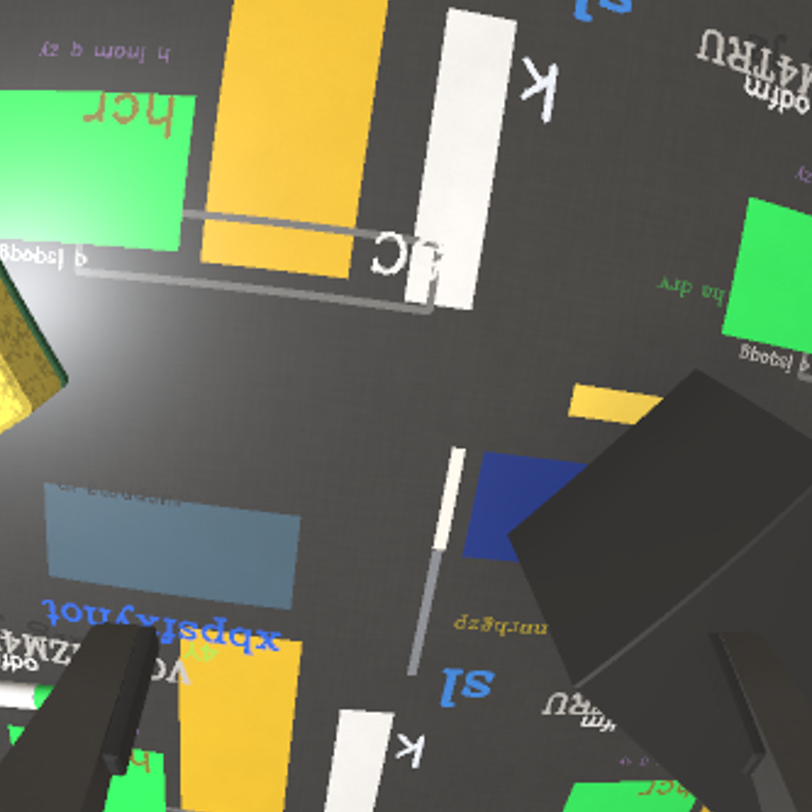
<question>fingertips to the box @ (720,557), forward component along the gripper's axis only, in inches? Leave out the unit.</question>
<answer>2.4</answer>
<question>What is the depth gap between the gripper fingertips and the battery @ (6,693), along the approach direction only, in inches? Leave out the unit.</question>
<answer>3.9</answer>
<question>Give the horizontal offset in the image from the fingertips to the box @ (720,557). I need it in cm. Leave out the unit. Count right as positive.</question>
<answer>+7.6</answer>
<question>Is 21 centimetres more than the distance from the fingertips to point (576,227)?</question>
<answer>yes</answer>
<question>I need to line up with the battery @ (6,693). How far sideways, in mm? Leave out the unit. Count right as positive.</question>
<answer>-157</answer>
